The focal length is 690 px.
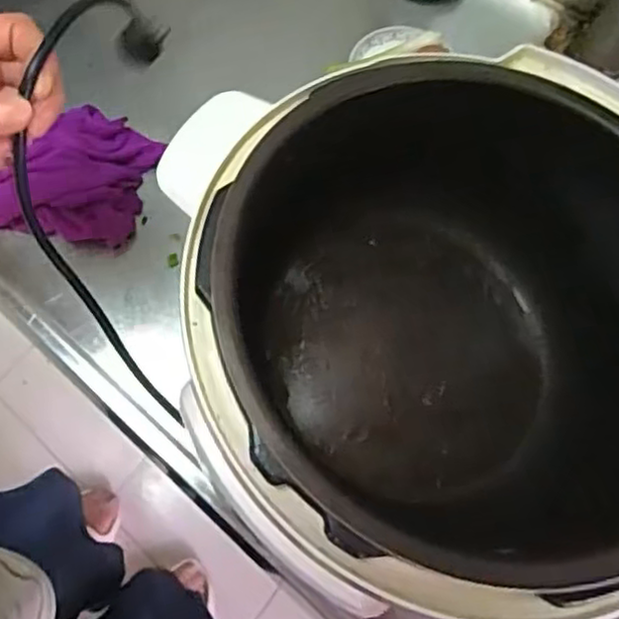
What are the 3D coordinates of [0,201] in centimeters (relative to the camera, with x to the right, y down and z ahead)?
(-26.6, -9.1, 55.2)

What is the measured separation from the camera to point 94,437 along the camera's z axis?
1.353m

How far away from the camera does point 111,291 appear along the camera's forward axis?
561 mm

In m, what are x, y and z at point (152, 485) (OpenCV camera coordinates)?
(-0.300, 0.307, 1.328)

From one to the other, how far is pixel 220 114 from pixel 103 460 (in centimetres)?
109.4

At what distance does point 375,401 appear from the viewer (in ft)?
1.564

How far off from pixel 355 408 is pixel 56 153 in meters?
0.306

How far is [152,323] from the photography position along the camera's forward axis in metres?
0.561

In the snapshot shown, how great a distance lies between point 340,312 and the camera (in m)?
0.491

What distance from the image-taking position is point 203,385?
1.119 ft

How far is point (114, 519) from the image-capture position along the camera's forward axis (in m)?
1.319

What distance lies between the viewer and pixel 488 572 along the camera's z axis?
0.312 meters

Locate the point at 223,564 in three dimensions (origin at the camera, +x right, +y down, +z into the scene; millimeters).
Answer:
(-168, 425, 1326)

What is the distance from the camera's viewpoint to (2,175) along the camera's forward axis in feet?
1.776

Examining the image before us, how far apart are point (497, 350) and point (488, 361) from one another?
0.034ft
